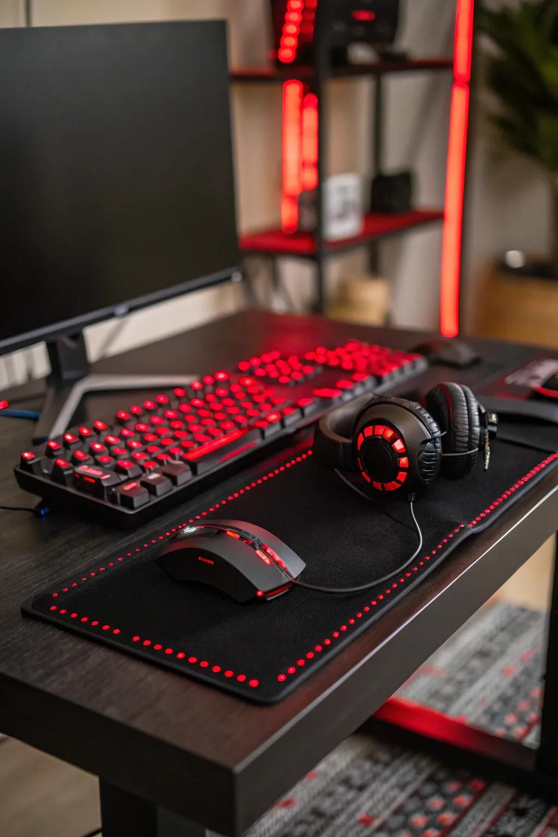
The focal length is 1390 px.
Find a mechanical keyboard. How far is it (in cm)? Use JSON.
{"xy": [201, 430], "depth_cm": 134.1}
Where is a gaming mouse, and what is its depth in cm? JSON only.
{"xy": [232, 558], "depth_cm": 109.8}
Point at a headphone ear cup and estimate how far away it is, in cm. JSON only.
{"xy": [456, 427], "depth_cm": 125.9}
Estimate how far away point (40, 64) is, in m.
1.362
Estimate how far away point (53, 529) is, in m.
1.238
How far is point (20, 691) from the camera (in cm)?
104.1
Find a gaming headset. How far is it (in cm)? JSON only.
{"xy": [407, 438], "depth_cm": 121.7}
